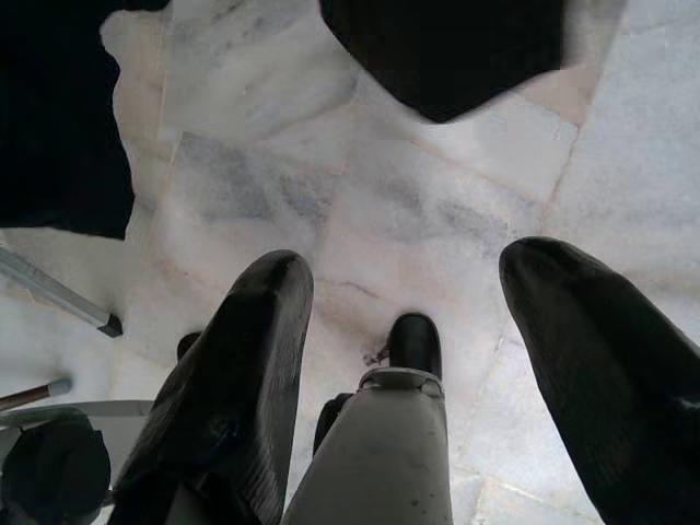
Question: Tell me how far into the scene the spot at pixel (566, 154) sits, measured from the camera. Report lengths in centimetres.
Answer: 59.2 centimetres

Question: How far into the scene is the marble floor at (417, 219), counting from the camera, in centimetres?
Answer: 61.7 centimetres

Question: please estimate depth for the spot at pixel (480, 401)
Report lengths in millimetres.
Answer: 610 millimetres

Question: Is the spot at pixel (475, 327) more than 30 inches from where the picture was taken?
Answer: Nope

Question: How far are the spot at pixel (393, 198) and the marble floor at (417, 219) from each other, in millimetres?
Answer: 45 millimetres

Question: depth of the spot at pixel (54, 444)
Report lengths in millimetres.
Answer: 333 millimetres

